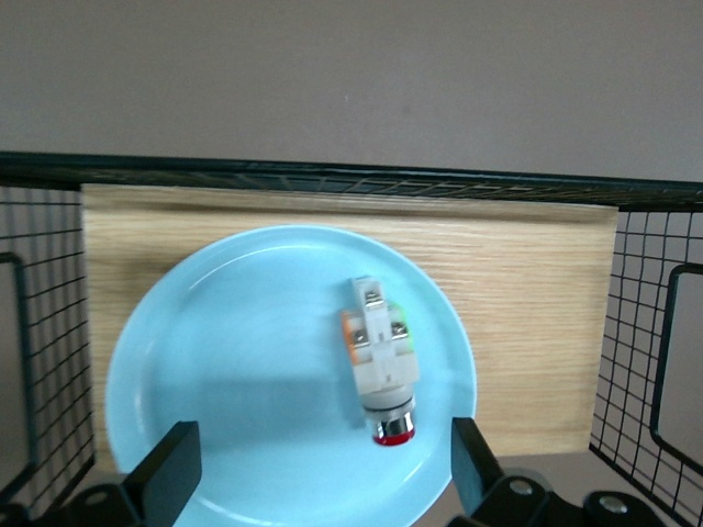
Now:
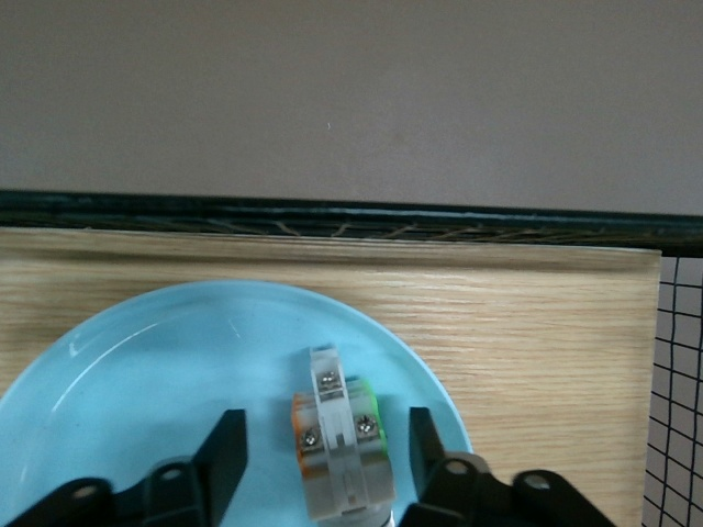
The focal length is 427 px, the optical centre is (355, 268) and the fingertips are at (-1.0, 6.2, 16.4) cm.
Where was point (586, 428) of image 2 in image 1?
[555, 342]
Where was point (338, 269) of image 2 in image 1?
[372, 219]
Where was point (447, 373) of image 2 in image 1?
[453, 299]
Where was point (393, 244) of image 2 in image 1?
[414, 200]
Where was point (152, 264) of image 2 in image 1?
[230, 213]
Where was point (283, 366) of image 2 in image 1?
[331, 292]
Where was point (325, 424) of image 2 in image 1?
[370, 326]
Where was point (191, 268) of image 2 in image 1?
[260, 217]
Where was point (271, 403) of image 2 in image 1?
[323, 319]
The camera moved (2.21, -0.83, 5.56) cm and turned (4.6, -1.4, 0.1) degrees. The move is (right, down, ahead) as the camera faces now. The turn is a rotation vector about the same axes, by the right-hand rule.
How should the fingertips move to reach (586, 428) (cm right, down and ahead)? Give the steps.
In image 1: (555, 342)
Lens distortion: small
Corrected for the turn = (555, 342) rotated by (-4.6, 1.4, -0.1) degrees = (572, 379)
Disparity in y = 379 - 428 = -49 px
Pixels from centre = 379 - 268 = 111 px
Depth = (focal length * move down - pixels from centre * move ahead) / disparity = (427 * (-0.83) - 111 * 5.56) / (-49) = (-354.41 - 617.16) / (-49) = -971.57 / (-49) = 19.8 cm
Right of the camera = (x - centre x) * depth / focal length = (586 - 355) * 19.8 / 427 = 10.7 cm
Down from the camera = (y - centre y) * depth / focal length = (428 - 268) * 19.8 / 427 = 7.4 cm
Offset = (right, down, depth) - fingertips = (10.7, 7.4, 19.8) - (-1.0, 6.2, 16.4) = (11.7, 1.2, 3.4) cm
Would the fingertips close on that exact spot? no
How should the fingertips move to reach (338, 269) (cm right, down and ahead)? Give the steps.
In image 1: (372, 219)
Lens distortion: small
Corrected for the turn = (372, 219) rotated by (-4.6, 1.4, -0.1) degrees = (382, 253)
Disparity in x = 382 - 338 = 44 px
Pixels from centre = 382 - 355 = 27 px
Depth = (focal length * move right - pixels from centre * move ahead) / disparity = (427 * 2.21 - 27 * 5.56) / 44 = (943.67 - 150.12) / 44 = 793.55 / 44 = 18.0 cm
Right of the camera = (x - centre x) * depth / focal length = (338 - 355) * 18.0 / 427 = -0.7 cm
Down from the camera = (y - centre y) * depth / focal length = (269 - 268) * 18.0 / 427 = 0.0 cm
Offset = (right, down, depth) - fingertips = (-0.7, 0.0, 18.0) - (-1.0, 6.2, 16.4) = (0.3, -6.2, 1.6) cm
Would the fingertips close on that exact spot? no
